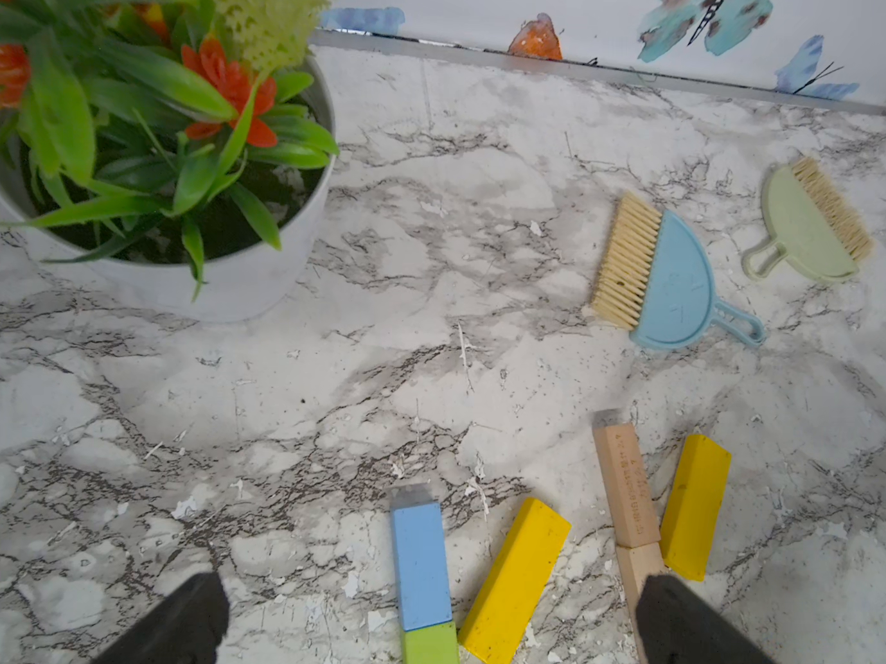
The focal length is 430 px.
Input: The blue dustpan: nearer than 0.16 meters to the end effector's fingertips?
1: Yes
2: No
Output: 2
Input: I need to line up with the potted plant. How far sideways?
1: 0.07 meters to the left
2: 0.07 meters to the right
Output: 1
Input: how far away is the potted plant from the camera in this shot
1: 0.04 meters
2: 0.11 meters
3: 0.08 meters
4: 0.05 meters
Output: 2
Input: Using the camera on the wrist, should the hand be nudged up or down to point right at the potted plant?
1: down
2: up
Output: 2
